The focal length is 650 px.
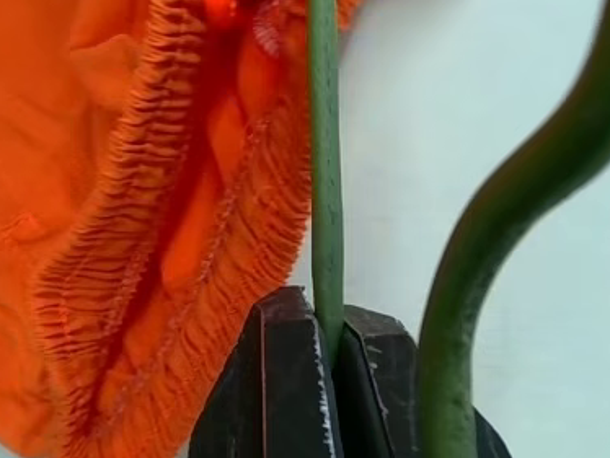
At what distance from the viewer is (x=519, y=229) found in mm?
56

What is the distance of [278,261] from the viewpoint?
0.358 feet

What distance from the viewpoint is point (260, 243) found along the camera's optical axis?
0.109 meters

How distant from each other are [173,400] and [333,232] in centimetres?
5.3

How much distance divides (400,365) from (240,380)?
1.8 centimetres

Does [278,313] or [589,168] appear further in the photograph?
[278,313]

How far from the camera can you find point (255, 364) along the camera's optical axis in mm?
71

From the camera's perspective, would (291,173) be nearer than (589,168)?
No

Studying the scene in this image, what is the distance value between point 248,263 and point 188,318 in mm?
18

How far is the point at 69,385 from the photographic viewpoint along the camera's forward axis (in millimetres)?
123

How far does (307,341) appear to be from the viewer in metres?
0.072

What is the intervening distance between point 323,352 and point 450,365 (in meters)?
0.017

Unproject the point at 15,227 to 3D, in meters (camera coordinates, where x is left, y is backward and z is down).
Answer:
(0.069, -0.149, 0.000)

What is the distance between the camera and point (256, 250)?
11.0cm

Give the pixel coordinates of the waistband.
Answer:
(159, 209)

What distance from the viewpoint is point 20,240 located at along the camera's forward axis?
0.149m

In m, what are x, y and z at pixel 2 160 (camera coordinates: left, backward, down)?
(0.073, -0.153, -0.017)
